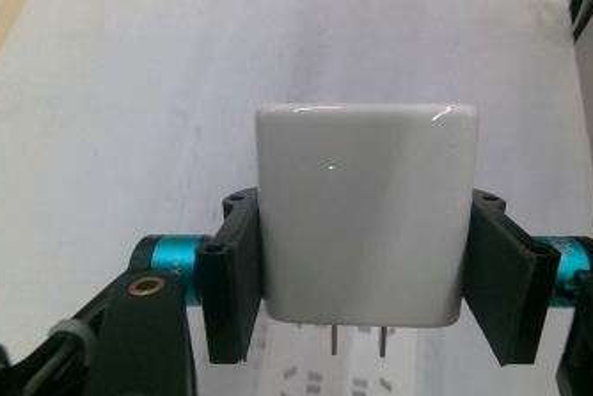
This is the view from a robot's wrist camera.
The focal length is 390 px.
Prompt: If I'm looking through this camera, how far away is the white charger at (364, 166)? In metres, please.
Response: 0.086 m.

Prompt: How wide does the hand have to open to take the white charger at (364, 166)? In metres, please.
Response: Just about 0.048 m.

